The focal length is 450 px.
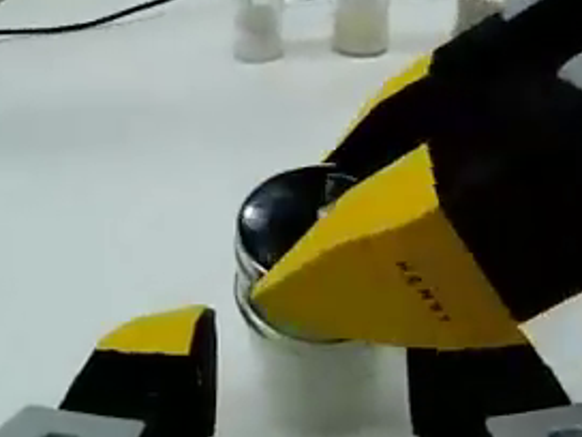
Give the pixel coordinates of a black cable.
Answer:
(82, 26)

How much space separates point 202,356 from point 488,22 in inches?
4.19

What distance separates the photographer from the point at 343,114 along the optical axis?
1.013 ft

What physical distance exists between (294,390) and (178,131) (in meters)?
0.196

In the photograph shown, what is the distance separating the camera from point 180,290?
200 mm

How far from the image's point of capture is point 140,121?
1.007ft

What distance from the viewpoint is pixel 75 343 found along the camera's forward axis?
176 mm

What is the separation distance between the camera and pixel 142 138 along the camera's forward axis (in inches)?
11.40

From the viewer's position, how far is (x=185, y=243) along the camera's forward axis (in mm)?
221

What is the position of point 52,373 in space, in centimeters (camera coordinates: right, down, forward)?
(-9.8, 7.0, 16.3)

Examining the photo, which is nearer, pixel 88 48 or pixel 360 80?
pixel 360 80

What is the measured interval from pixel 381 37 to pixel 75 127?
0.273m

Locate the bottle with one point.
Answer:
(285, 245)

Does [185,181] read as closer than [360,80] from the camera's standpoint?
Yes

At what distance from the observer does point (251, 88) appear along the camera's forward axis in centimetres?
34.1

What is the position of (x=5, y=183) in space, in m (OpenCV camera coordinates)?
(-0.185, -0.012, 0.251)

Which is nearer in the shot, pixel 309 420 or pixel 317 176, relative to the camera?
pixel 317 176

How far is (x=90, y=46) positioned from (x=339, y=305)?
0.453m

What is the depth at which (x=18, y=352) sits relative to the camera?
0.551 feet
